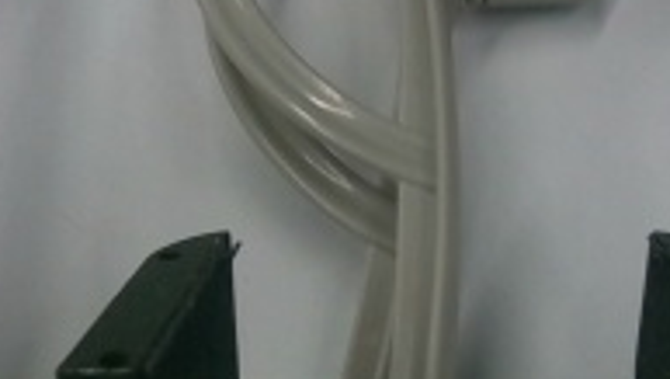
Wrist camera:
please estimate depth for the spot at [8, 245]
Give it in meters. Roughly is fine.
Maybe 0.16 meters.
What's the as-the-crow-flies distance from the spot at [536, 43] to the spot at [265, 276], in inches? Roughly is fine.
Estimated: 3 inches.
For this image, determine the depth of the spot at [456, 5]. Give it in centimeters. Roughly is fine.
Its depth is about 16 centimeters.
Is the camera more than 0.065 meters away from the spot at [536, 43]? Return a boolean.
True
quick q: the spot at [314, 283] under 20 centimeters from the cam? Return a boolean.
True
